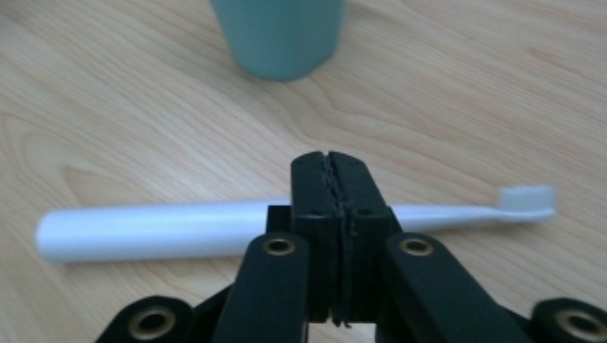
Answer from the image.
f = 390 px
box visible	no
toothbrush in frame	yes
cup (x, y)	275,6
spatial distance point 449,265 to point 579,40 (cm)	24.9
